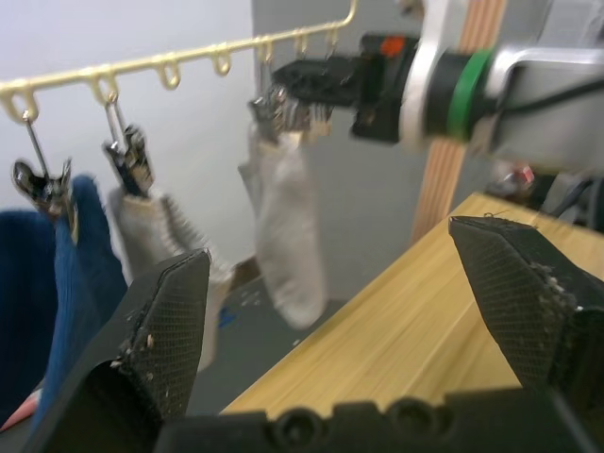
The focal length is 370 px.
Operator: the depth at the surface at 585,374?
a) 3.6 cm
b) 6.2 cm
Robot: b
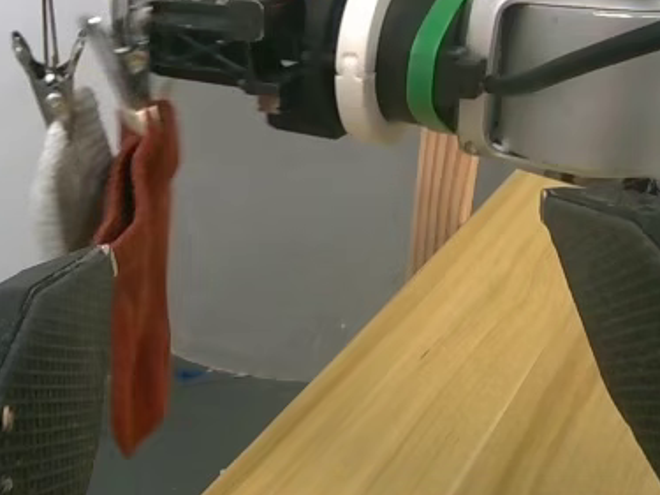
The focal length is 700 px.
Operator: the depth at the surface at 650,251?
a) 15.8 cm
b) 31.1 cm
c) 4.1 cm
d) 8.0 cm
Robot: d
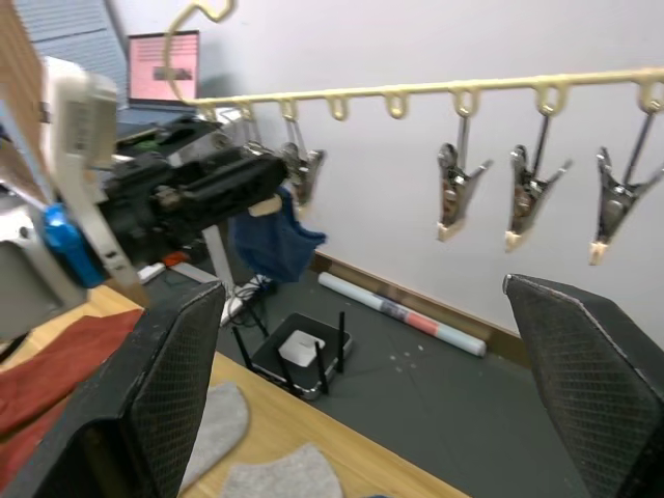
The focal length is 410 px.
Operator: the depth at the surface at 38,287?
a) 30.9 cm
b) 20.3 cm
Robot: b
